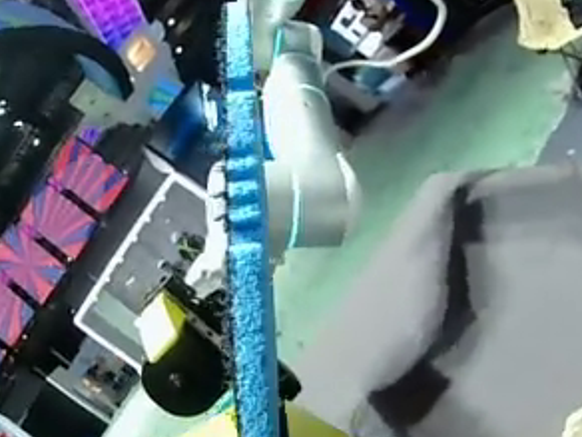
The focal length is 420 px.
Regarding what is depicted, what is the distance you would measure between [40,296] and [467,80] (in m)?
6.49

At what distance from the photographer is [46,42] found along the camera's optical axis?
4460 millimetres

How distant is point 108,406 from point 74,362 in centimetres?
91.5

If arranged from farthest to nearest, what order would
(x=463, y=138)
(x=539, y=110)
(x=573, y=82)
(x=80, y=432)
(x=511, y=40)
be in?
(x=80, y=432) > (x=511, y=40) > (x=463, y=138) > (x=539, y=110) > (x=573, y=82)

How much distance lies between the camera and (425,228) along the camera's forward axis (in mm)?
834

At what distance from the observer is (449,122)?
11.172 feet

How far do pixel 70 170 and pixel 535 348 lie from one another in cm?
674.8

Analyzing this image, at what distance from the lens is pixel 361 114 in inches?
248.59

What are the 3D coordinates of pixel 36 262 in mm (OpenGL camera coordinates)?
(-3983, -619, -5749)

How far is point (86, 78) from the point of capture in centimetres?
586.1

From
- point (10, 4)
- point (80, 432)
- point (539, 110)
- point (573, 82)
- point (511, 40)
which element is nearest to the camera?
point (573, 82)

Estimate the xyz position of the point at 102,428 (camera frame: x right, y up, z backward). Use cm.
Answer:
(-313.0, -340.5, -586.0)

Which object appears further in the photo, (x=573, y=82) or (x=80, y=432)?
(x=80, y=432)

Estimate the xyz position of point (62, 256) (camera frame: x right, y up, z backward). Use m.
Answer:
(-3.547, -0.534, -5.879)

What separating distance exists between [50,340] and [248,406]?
7080 millimetres

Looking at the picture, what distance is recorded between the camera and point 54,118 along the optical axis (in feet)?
19.10

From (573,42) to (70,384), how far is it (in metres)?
7.44

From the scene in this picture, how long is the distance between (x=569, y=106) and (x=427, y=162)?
144.7cm

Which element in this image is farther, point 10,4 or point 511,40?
point 10,4

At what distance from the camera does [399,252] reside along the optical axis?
87.5cm

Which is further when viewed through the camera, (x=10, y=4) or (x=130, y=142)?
(x=130, y=142)

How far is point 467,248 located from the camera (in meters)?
0.65

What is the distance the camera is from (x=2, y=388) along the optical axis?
538.7 centimetres
